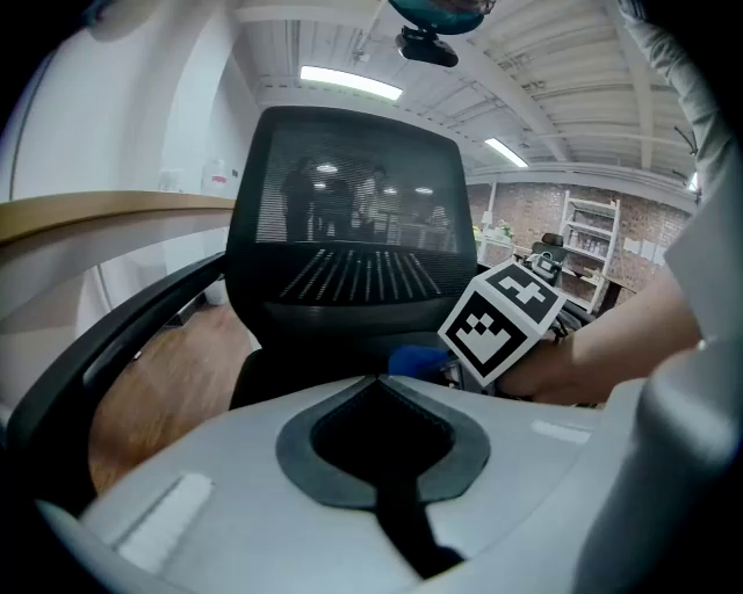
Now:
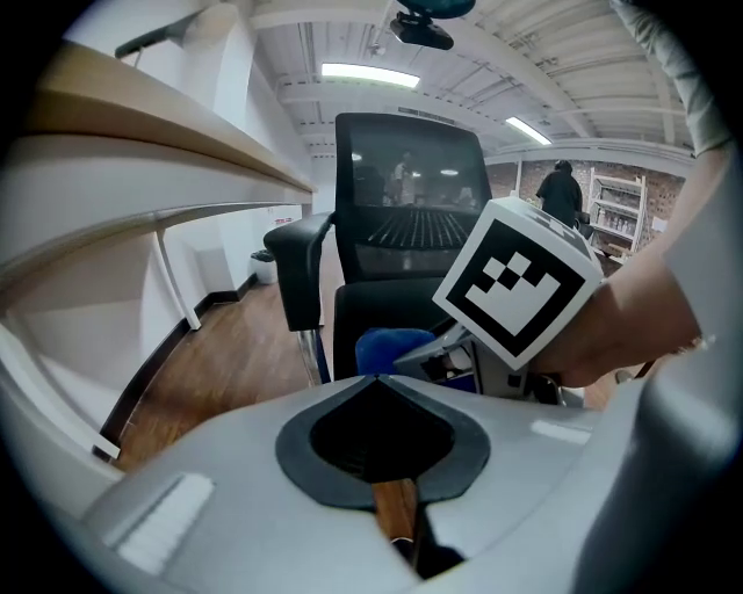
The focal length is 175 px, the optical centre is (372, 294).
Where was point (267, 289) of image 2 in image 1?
[215, 311]
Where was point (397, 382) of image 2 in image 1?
on the gripper
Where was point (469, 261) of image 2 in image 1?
moved
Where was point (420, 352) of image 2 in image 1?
moved
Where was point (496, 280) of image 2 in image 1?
moved
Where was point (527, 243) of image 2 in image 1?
moved
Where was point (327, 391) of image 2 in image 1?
on the gripper
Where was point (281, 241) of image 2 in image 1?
moved
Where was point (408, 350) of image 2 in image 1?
moved
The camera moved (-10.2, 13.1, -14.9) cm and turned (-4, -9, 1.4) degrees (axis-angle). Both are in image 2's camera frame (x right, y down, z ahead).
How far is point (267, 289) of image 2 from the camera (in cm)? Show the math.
In image 1: (215, 311)
Lens distortion: too large to triangulate
Estimated depth ≈ 150.3 cm
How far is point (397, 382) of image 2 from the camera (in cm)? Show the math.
In image 1: it moves with the camera, so can't triangulate
Estimated depth ≈ 9.6 cm
